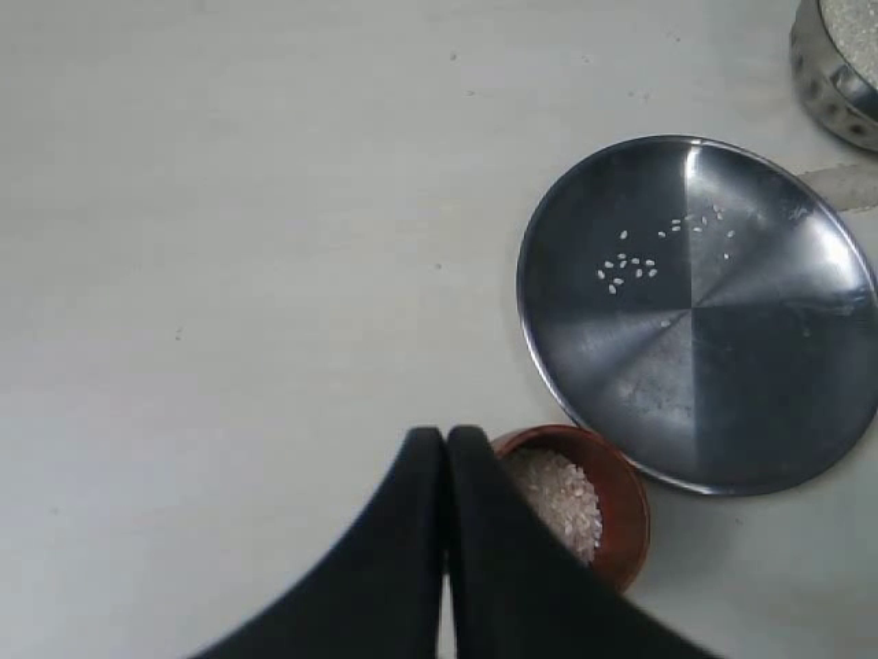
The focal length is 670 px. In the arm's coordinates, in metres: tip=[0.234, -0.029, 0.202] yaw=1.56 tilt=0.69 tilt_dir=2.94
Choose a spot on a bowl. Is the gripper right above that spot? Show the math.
Bowl: pixel (837, 95)
Going straight down, the gripper lands at: (369, 506)
Offset right in the picture ≈ 0.253 m
Offset up in the picture ≈ 0.224 m
Picture right, in the arm's axes = (cos(yaw), sin(yaw)) = (cos(1.56), sin(1.56)) = (0.011, 1.000)
Picture up, in the arm's axes = (-sin(yaw), cos(yaw)) = (-1.000, 0.011)
Move = offset right · picture right + offset up · picture up = 0.253 · (0.011, 1.000) + 0.224 · (-1.000, 0.011) = (-0.221, 0.255) m
Target = tip + move = (0.234, -0.029) + (-0.221, 0.255) = (0.013, 0.226) m
Distance to move = √((-0.221)² + 0.255²) = 0.337 m
Lined up (within 0.02 m)? 0.337 ≥ 0.02, so no
